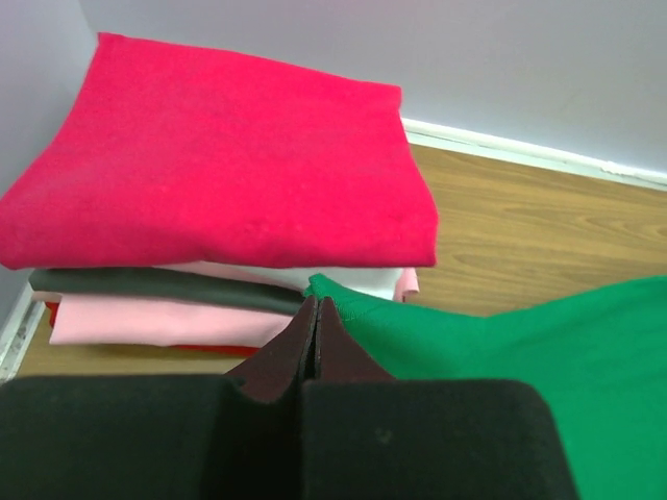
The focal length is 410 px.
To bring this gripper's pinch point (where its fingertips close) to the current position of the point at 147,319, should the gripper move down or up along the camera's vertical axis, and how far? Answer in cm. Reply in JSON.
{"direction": "down", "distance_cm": 2.5}

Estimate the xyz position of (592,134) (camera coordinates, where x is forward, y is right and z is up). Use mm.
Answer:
(478, 304, 142)

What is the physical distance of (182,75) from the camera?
11.98 inches

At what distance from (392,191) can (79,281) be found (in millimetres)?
213

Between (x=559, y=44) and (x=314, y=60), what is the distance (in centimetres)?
24.3

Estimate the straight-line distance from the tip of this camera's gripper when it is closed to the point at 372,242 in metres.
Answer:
0.085

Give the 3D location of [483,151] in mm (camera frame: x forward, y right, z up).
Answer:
(484, 175, 123)

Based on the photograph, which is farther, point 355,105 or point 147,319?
point 355,105

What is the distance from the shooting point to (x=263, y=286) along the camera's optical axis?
28.1 centimetres

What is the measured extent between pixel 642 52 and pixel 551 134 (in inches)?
4.57

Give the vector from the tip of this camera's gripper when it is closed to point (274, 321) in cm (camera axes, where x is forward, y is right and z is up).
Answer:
(13.9, -3.7, -2.8)

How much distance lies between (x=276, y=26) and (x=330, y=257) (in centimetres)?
29.5

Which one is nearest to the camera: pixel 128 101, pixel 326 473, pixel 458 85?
pixel 326 473

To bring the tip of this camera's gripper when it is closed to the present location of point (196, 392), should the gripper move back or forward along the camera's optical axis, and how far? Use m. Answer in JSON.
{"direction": "back", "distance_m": 0.116}

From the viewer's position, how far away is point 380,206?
9.13 inches

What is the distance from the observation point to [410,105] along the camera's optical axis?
1.548 feet

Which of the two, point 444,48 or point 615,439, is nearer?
point 615,439

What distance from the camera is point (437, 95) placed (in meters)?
0.455

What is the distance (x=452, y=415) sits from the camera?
3.2 cm

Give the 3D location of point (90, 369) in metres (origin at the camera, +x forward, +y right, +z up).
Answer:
(0.314, -0.191, -0.089)

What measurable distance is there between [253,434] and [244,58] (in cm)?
33.4

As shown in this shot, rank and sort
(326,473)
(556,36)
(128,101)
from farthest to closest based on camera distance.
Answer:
(556,36), (128,101), (326,473)

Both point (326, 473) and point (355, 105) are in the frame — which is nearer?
point (326, 473)

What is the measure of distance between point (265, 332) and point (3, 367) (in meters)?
0.211

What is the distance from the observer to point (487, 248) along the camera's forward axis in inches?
16.55

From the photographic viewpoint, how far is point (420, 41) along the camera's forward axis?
1.317 feet

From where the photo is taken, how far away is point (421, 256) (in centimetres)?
22.9
